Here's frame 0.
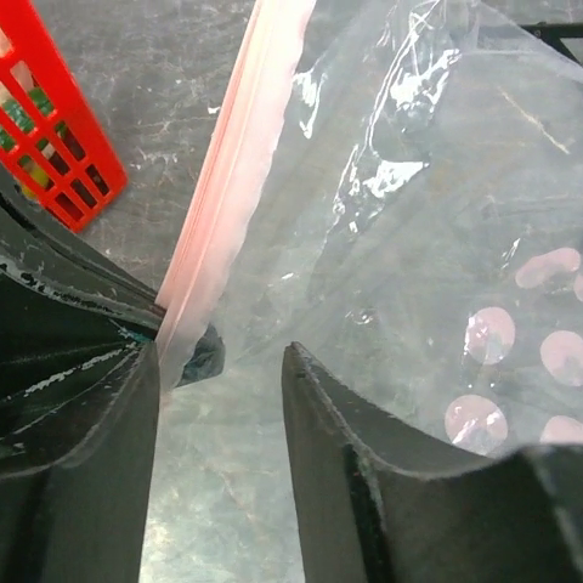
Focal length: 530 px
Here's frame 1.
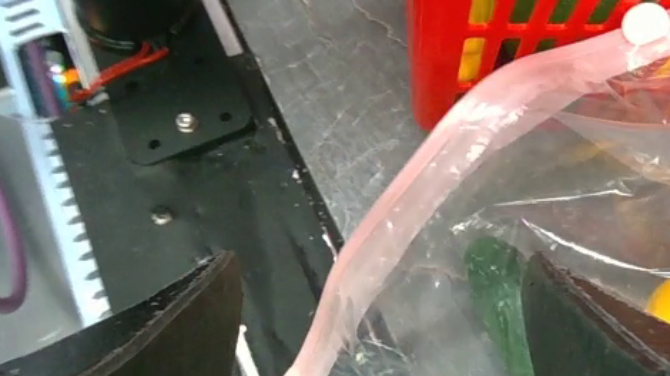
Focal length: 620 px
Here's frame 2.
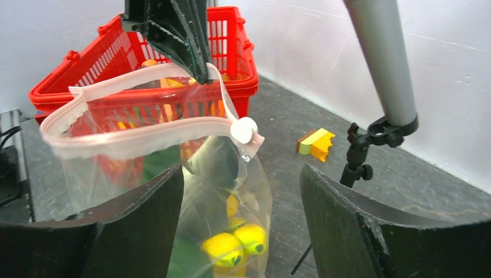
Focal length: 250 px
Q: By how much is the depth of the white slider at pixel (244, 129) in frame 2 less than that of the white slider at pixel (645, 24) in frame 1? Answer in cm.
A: 5.3
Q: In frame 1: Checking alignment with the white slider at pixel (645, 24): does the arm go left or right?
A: right
